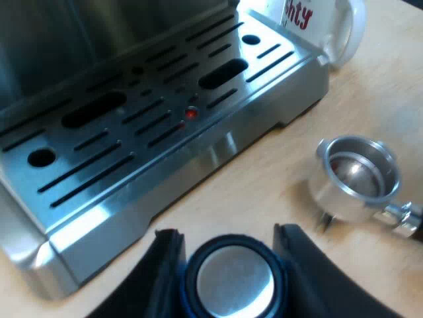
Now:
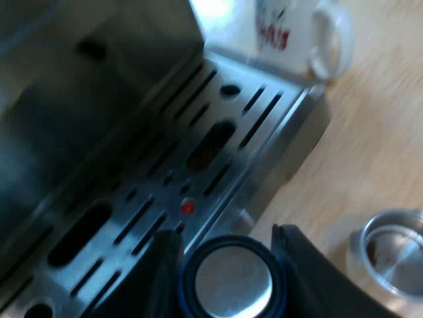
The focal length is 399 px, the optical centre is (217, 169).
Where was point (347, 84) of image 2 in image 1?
[349, 75]
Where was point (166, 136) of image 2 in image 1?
[186, 59]
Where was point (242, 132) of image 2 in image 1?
[252, 71]
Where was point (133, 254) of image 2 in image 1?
[136, 134]
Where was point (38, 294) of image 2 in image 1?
[46, 142]
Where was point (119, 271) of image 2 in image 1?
[119, 143]
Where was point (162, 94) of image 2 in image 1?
[191, 28]
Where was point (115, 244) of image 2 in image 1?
[122, 123]
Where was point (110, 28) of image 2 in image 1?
out of view
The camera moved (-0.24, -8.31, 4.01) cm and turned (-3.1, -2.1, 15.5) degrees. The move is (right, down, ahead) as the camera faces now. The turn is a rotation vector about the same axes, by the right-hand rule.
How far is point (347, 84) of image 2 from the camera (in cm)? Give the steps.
Same point in image 1: (349, 75)
Lens distortion: small
Corrected for the turn = (349, 75) rotated by (3.1, 2.1, -15.5) degrees = (334, 16)
Parallax in y = 16 - 84 = -68 px
Pixels from centre = 16 - 169 = -153 px
Depth = (focal length * move down - pixels from centre * move ahead) / parallax = (399 * (-8.31) - (-153) * 4.01) / (-68) = (-3315.69 - (-613.53)) / (-68) = -2702.16 / (-68) = 39.7 cm
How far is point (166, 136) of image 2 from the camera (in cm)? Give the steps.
Same point in image 1: (186, 59)
Lens distortion: small
Corrected for the turn = (186, 59) rotated by (3.1, 2.1, -15.5) degrees = (169, 47)
Parallax in y = 47 - 136 = -89 px
Pixels from centre = 47 - 169 = -122 px
Depth = (focal length * move down - pixels from centre * move ahead) / parallax = (399 * (-8.31) - (-122) * 4.01) / (-89) = (-3315.69 - (-489.22)) / (-89) = -2826.47 / (-89) = 31.8 cm
